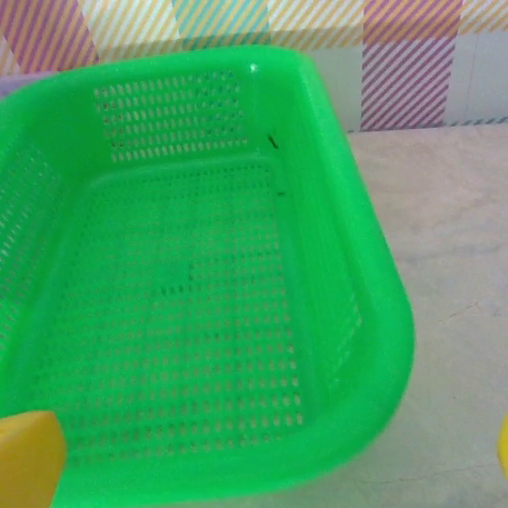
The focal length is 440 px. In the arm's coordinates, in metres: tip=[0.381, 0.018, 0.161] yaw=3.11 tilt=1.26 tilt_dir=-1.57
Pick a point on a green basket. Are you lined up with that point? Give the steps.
Green basket: pixel (183, 267)
Going straight down, the gripper lands: below the image
Error right in the image ≈ -0.084 m
Error up in the image ≈ 0.199 m
Image right, in the arm's axes = (cos(yaw), sin(yaw)) = (cos(3.11), sin(3.11)) = (-1.000, 0.032)
Image up, in the arm's axes = (-sin(yaw), cos(yaw)) = (-0.032, -1.000)
Move = error right × image right + error up × image up = -0.084 × (-1.000, 0.032) + 0.199 × (-0.032, -1.000) = (0.078, -0.202) m
New position = tip + move = (0.381, 0.018) + (0.078, -0.202) = (0.459, -0.184) m
Distance to move = √(0.078² + (-0.202)²) = 0.217 m
Lined up (within 0.02 m)? 0.217 ≥ 0.02, so no
